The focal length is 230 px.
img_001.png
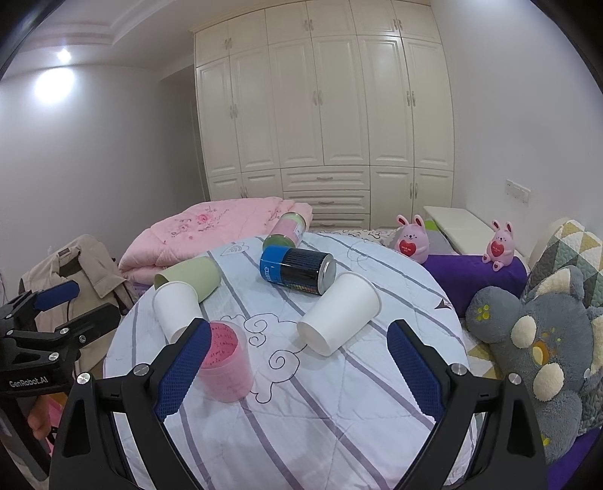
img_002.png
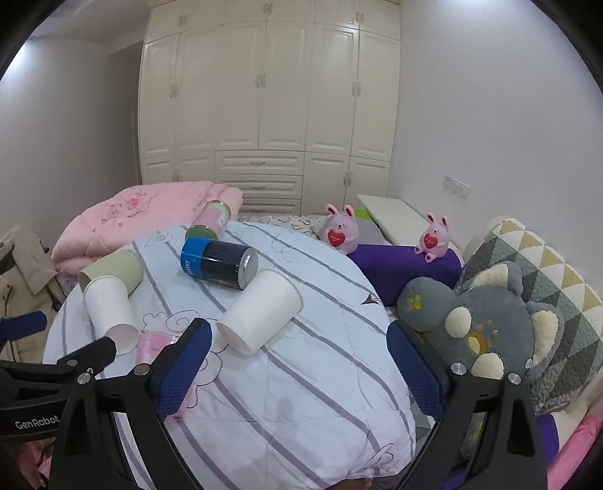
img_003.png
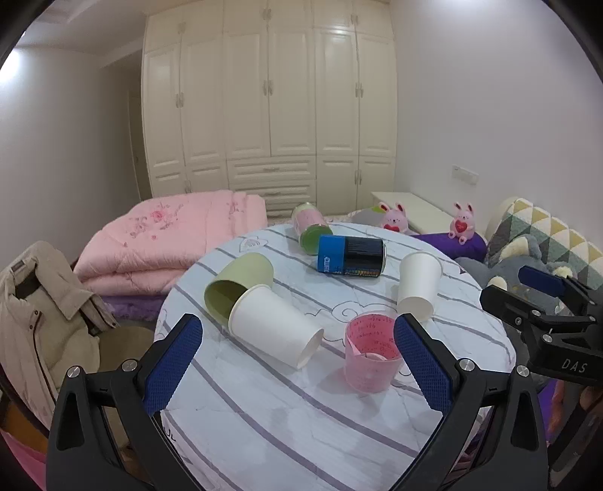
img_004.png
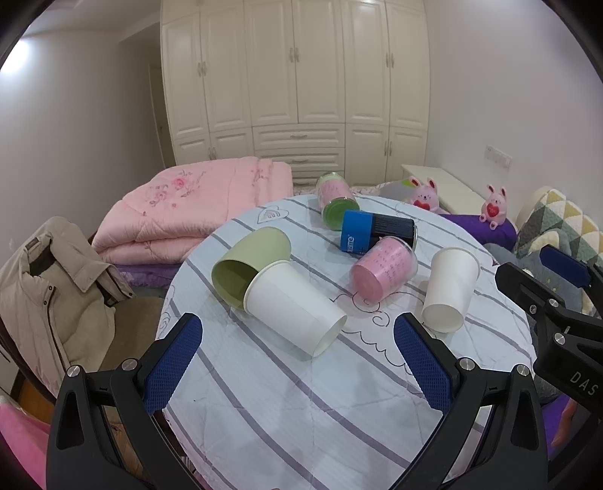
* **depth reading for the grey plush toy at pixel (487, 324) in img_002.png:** 44.3 cm
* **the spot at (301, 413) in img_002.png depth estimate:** 18.5 cm
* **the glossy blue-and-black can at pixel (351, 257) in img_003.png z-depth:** 35.9 cm
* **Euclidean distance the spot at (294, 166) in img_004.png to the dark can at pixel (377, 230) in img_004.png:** 179.5 cm
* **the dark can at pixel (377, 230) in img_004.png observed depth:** 31.1 cm
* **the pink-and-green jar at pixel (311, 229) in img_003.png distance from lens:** 42.2 cm
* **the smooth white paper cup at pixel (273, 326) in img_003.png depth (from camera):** 22.5 cm
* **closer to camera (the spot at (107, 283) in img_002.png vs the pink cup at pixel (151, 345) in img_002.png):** The pink cup at pixel (151, 345) in img_002.png
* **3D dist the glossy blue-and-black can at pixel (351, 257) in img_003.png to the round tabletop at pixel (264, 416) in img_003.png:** 26.0 cm
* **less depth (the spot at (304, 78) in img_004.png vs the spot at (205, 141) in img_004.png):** The spot at (304, 78) in img_004.png
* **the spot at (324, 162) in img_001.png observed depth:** 187.6 cm
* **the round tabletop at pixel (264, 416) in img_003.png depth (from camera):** 17.7 cm
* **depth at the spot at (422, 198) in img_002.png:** 141.6 cm
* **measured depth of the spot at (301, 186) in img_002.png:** 198.5 cm
